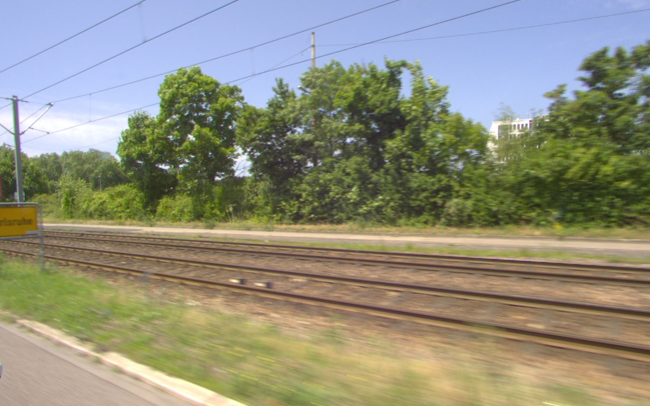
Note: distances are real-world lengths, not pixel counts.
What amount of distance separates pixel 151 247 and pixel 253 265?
7.00 meters

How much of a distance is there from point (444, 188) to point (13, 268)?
51.5 ft

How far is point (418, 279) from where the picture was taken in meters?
7.52

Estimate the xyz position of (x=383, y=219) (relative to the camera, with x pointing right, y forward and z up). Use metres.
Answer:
(3.00, 19.78, -0.82)

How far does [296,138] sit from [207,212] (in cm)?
1035

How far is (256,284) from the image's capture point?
24.6 ft

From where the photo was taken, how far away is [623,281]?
20.6ft

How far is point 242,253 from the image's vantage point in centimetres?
1219

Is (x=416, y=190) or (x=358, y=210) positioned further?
(x=358, y=210)

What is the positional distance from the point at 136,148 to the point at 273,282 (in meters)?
29.8

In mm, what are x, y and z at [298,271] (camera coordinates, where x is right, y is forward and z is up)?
(-547, 8072, -1373)

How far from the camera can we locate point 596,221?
47.0 feet

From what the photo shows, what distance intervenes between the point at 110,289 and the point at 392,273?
5252 mm

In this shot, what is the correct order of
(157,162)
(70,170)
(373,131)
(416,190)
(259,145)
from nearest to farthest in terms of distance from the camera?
(416,190) < (373,131) < (259,145) < (157,162) < (70,170)

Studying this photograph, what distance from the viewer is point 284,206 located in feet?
78.1

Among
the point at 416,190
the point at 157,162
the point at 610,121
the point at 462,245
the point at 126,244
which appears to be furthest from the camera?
the point at 157,162

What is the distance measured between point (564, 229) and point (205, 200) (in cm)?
2319

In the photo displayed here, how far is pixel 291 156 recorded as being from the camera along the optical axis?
2320 centimetres

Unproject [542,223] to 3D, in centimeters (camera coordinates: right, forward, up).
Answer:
(886, 1529, -81)

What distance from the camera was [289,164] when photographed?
78.8ft

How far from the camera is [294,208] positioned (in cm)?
2343

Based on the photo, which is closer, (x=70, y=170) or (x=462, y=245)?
(x=462, y=245)

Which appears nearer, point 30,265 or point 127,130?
point 30,265
